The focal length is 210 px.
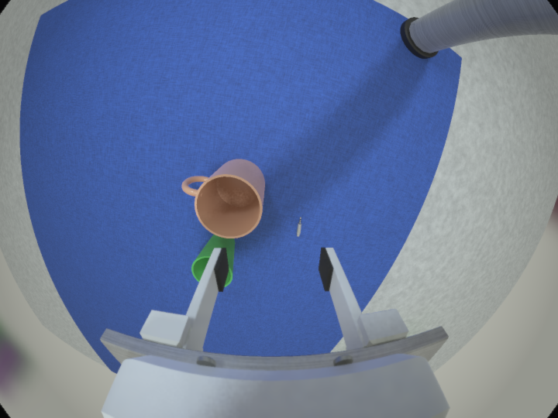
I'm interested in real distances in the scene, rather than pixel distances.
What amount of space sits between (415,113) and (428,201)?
42.20 inches

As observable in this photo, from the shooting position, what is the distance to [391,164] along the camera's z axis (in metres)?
0.363

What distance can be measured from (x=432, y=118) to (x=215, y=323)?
0.740 m

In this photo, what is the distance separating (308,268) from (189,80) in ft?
1.451

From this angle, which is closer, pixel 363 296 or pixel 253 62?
pixel 253 62

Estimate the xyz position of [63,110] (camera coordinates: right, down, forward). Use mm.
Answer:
(-514, -236, 275)

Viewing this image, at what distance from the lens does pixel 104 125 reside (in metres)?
0.307

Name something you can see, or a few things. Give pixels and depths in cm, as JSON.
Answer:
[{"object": "cup", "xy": [207, 252], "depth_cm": 32.3}, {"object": "plug", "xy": [299, 227], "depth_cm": 40.1}, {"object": "mug", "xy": [229, 198], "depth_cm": 37.8}]

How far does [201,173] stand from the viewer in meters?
0.361

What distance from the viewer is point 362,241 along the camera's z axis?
429 millimetres

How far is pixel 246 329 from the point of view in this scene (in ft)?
1.768

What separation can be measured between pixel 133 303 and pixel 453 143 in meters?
1.773

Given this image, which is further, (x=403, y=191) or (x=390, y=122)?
(x=403, y=191)

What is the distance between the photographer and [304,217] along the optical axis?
402 millimetres

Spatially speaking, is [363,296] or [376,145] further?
[363,296]

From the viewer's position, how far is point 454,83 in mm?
289

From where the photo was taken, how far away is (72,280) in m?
0.481

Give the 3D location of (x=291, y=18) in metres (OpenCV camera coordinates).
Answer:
(0.022, -0.322, 0.256)
